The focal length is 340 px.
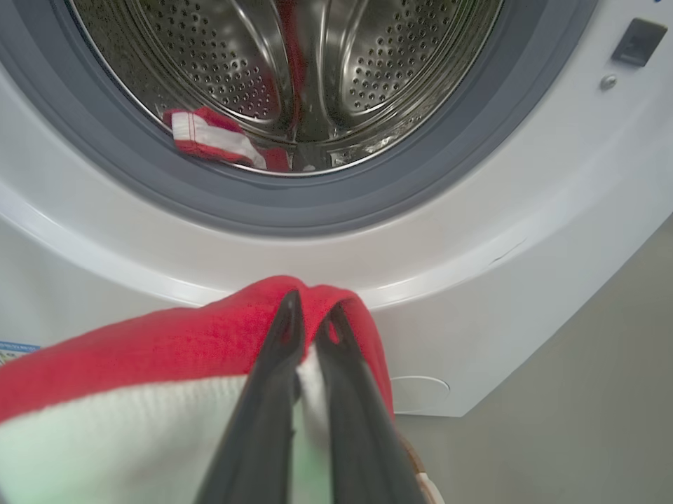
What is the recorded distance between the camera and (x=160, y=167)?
239mm

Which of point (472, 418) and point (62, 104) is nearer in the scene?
point (62, 104)

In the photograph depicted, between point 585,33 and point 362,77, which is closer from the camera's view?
point 585,33

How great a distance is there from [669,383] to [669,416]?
0.283ft

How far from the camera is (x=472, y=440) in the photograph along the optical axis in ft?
1.639

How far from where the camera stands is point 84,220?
0.832 ft

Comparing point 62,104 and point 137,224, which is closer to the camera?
point 62,104

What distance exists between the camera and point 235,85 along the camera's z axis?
1.837 ft

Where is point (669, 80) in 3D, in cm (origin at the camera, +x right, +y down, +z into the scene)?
(19.9, -10.2, 21.0)

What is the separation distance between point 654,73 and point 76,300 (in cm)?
45.7

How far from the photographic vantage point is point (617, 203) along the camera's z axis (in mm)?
250

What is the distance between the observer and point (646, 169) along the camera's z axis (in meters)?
0.233

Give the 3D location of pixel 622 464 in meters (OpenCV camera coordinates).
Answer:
(0.440, 0.326, 0.515)

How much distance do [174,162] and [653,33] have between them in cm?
31.6

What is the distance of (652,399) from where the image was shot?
625 mm

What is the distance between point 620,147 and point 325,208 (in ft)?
0.661

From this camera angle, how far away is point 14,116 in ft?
0.661

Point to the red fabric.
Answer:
[155,342]
